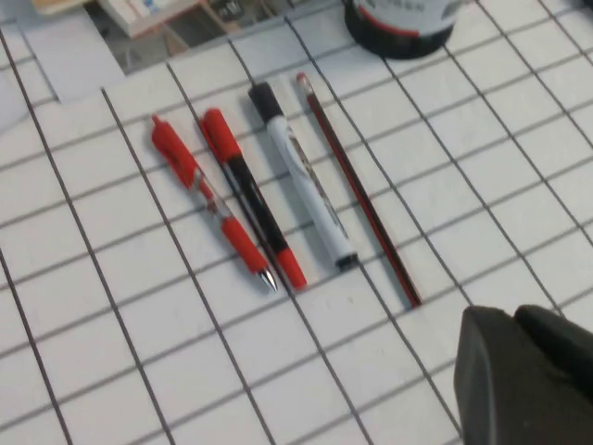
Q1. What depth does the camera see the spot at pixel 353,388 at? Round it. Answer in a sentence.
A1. The z-distance from the camera to the spot at pixel 353,388 is 0.32 m.

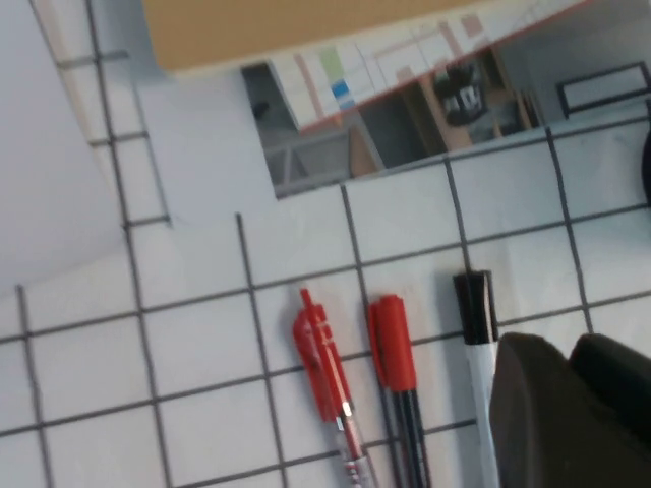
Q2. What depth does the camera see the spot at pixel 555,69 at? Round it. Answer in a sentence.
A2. The z-distance from the camera to the spot at pixel 555,69 is 0.29 m.

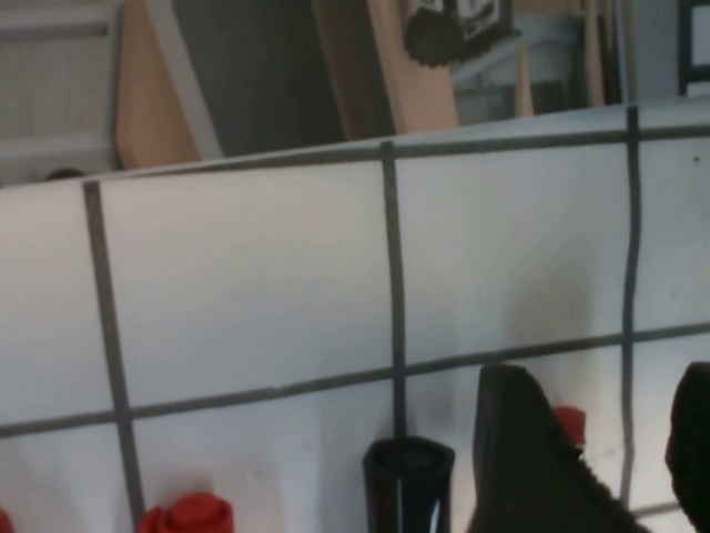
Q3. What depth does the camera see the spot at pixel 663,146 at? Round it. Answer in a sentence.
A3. The z-distance from the camera to the spot at pixel 663,146 is 0.14 m.

